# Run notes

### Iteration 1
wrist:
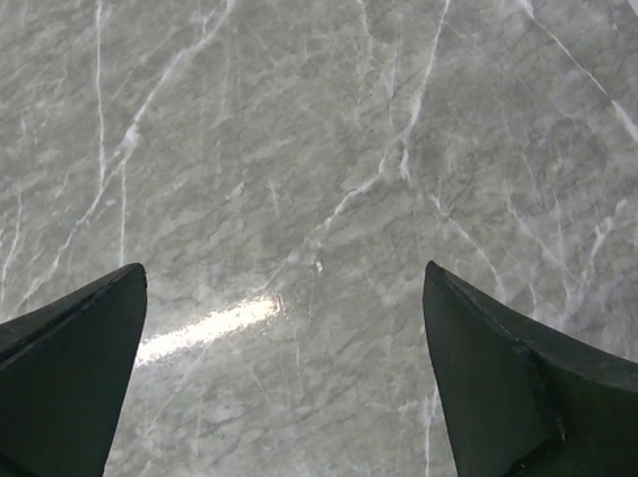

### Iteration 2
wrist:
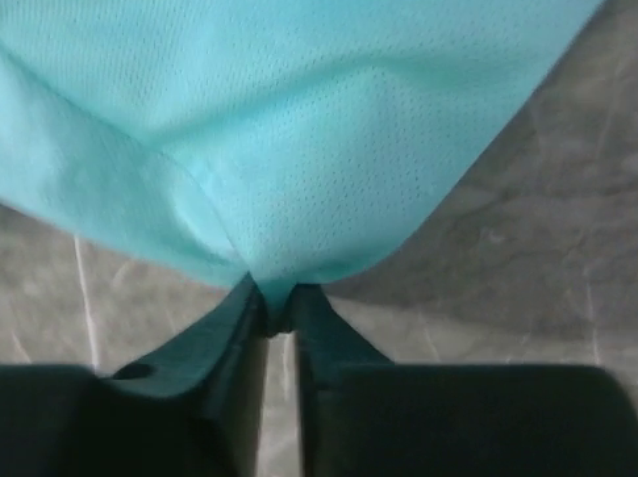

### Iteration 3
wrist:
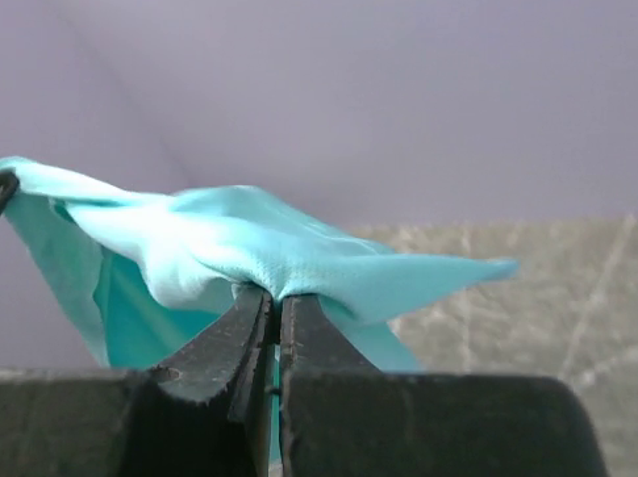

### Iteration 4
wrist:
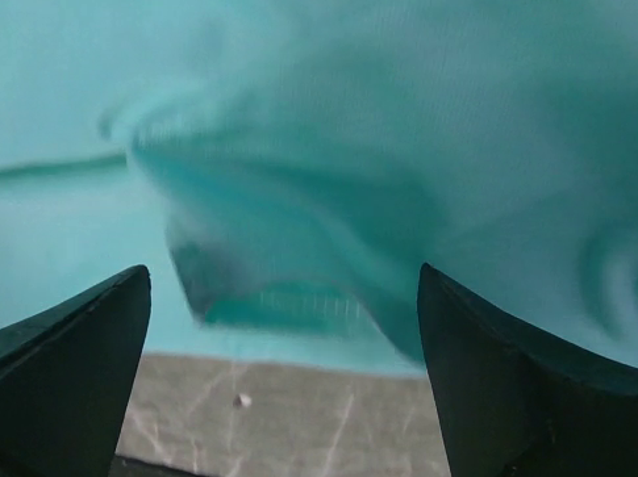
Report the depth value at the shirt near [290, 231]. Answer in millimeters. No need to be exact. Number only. 163
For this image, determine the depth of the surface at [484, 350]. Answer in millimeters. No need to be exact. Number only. 95
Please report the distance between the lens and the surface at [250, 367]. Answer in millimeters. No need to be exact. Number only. 229
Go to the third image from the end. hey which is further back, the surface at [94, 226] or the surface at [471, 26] surface at [94, 226]
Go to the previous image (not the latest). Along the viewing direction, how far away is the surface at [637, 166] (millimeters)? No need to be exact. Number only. 700
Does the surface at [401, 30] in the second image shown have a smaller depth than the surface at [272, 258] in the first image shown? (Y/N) Y.
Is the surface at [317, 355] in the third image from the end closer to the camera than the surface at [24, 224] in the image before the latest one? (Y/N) Y.
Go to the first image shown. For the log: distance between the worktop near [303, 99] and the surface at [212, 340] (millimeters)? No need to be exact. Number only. 188
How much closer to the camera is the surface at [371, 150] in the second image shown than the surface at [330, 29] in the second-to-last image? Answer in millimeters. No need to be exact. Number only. 611
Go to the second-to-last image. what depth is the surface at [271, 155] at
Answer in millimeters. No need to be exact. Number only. 981
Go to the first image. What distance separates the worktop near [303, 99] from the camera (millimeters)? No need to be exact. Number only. 379
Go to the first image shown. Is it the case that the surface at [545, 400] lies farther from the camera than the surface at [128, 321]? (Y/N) N.
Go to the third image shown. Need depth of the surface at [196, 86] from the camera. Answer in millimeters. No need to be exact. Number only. 919
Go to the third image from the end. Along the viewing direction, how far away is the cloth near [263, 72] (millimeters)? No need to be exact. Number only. 115
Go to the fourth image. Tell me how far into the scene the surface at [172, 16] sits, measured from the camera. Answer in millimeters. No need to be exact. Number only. 147
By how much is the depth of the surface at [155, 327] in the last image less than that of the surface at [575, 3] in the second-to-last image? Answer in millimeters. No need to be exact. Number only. 342
